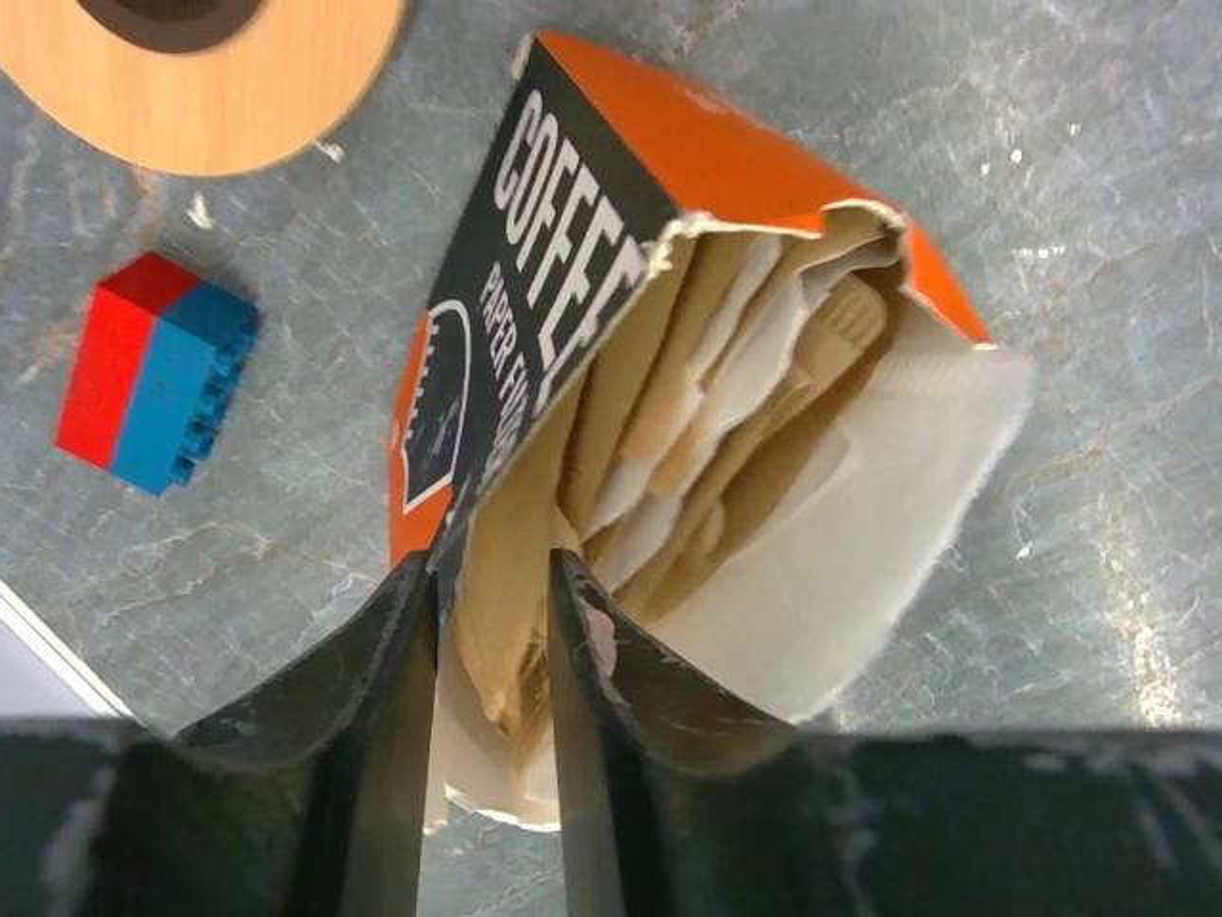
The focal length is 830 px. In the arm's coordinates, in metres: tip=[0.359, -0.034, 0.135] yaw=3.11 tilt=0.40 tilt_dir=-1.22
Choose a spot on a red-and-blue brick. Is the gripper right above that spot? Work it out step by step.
Red-and-blue brick: pixel (168, 335)
Where the gripper would land: (498, 530)
Offset right in the image ≈ -0.109 m
Offset up in the image ≈ 0.005 m
Image right, in the arm's axes = (cos(yaw), sin(yaw)) = (cos(3.11), sin(3.11)) = (-1.000, 0.032)
Image up, in the arm's axes = (-sin(yaw), cos(yaw)) = (-0.032, -1.000)
Move = offset right * image right + offset up * image up = -0.109 * (-1.000, 0.032) + 0.005 * (-0.032, -1.000) = (0.109, -0.008) m
New position = tip + move = (0.359, -0.034) + (0.109, -0.008) = (0.468, -0.042) m
Distance to move = sqrt(0.109^2 + (-0.008)^2) = 0.109 m
Lined up (within 0.02 m)? 0.109 >= 0.02, so no
